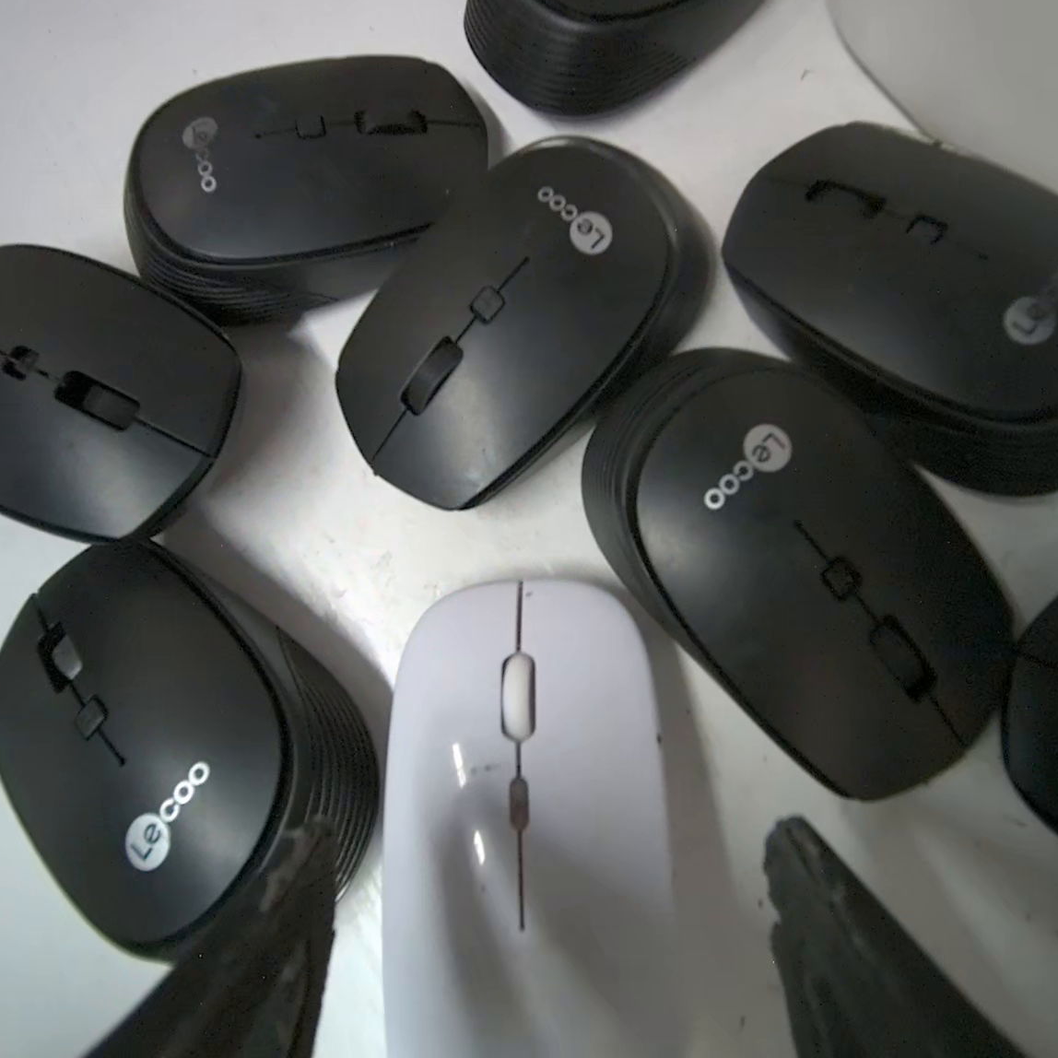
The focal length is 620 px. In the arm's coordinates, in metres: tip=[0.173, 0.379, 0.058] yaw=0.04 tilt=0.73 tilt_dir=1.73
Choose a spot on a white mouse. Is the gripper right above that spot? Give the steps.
White mouse: pixel (538, 971)
Spot straight below the gripper: (571, 818)
Error right in the picture ≈ -0.006 m
Error up in the picture ≈ -0.024 m
Picture right, in the arm's axes = (cos(yaw), sin(yaw)) = (cos(0.04), sin(0.04)) = (0.999, 0.040)
Picture up, in the arm's axes = (-sin(yaw), cos(yaw)) = (-0.040, 0.999)
Move = error right * picture right + error up * picture up = -0.006 * (0.999, 0.040) + (-0.024) * (-0.040, 0.999) = (-0.005, -0.024) m
Goal = tip + move = (0.173, 0.379) + (-0.005, -0.024) = (0.168, 0.355) m
Length of the move = sqrt((-0.005)^2 + (-0.024)^2) = 0.025 m
Lined up (within 0.02 m)? 0.025 >= 0.02, so no
